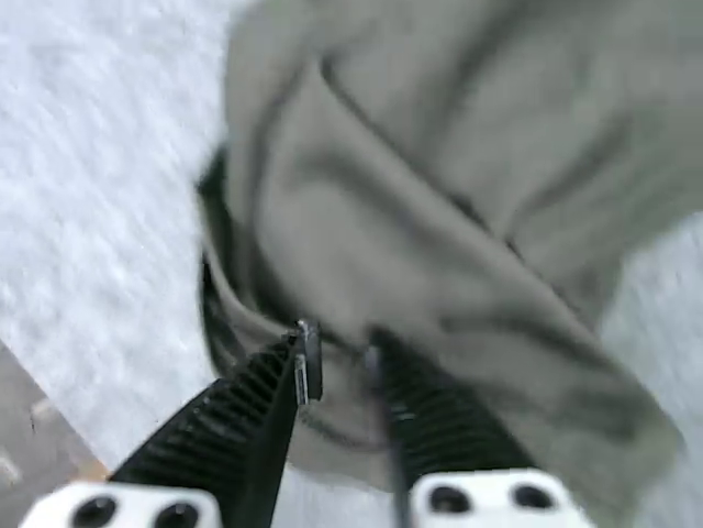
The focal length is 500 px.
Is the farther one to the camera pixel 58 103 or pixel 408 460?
pixel 58 103

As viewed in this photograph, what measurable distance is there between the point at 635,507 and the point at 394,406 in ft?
0.55

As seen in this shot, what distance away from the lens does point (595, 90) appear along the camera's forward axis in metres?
0.17

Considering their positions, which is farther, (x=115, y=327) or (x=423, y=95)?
(x=115, y=327)

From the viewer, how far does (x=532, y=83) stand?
17.3 centimetres

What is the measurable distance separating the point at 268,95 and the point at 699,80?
0.14 m

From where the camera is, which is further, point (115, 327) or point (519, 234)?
point (115, 327)

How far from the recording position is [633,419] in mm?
198

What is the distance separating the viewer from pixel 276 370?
0.376ft

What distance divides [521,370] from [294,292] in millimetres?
94

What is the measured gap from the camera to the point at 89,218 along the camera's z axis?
21.2cm

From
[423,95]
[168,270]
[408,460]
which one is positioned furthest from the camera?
[168,270]

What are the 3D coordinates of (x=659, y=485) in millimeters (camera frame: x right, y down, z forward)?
(129, 91, 200)

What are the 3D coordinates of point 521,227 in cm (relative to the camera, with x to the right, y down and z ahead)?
(6.5, -1.1, 18.0)

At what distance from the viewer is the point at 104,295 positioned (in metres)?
0.22

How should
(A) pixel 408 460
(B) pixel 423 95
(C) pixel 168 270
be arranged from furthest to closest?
(C) pixel 168 270 → (B) pixel 423 95 → (A) pixel 408 460

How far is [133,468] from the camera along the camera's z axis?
0.08 metres

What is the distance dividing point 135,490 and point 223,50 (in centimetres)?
16.3

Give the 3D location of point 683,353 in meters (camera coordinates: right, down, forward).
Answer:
(0.129, 0.036, 0.188)

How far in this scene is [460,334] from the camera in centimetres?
19.6

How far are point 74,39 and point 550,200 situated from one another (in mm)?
188

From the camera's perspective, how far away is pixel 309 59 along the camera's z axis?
0.593ft

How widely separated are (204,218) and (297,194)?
0.04 m
